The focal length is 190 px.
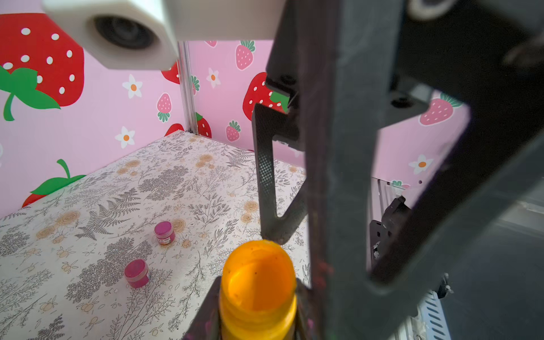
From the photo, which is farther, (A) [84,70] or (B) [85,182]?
(B) [85,182]

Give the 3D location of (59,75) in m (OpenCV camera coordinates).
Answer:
(-0.465, -0.214, 0.431)

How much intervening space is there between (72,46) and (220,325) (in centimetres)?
65.1

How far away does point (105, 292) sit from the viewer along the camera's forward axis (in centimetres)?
31.6

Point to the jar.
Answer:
(257, 282)

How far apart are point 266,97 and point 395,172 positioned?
0.464 metres

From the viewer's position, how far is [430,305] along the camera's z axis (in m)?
0.334

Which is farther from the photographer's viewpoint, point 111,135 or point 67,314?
point 111,135

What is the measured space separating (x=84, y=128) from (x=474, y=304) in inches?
36.88

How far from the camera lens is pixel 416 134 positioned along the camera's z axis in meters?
0.519

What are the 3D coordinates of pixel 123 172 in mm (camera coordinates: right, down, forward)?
(-411, -9, 554)

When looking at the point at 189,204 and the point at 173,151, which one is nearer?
the point at 189,204

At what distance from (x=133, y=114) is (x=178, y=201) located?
333mm

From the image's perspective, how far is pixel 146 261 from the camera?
361 mm

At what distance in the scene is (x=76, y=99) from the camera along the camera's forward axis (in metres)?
0.468

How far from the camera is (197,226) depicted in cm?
43.0

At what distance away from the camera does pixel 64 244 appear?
37.6cm

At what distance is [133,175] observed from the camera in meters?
0.548
